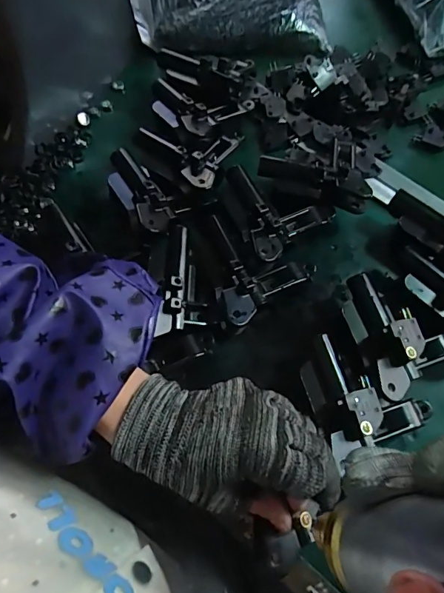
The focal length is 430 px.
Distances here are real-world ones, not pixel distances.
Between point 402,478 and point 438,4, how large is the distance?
49.7 cm

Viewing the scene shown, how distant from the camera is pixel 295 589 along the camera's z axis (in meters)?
0.288

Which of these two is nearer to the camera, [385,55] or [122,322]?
[122,322]

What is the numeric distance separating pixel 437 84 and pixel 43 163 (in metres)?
0.411

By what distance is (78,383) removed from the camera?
9.27 inches

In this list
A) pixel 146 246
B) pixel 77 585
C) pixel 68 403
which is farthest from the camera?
pixel 146 246

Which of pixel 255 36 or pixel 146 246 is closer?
pixel 146 246

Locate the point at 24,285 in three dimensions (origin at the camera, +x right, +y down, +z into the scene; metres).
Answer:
(-0.113, -0.007, 0.257)

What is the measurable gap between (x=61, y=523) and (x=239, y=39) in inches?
17.87

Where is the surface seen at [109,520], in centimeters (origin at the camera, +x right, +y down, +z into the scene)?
(-6.5, 12.9, 25.8)

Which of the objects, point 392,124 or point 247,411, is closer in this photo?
point 247,411

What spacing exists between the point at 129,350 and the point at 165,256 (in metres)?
0.114

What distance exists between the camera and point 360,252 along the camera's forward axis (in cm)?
36.5

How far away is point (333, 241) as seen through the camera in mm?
369

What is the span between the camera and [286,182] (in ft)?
1.193

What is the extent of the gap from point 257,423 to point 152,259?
0.540 ft

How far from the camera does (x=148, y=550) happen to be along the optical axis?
0.253 metres

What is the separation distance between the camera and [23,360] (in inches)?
8.94

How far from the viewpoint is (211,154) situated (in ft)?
1.226

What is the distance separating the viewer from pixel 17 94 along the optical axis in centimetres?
43.0

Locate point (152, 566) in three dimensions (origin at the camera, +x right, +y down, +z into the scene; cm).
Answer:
(-3.8, 14.9, 24.5)

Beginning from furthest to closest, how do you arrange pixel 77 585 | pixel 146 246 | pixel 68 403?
pixel 146 246 → pixel 68 403 → pixel 77 585

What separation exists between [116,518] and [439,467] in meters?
0.199
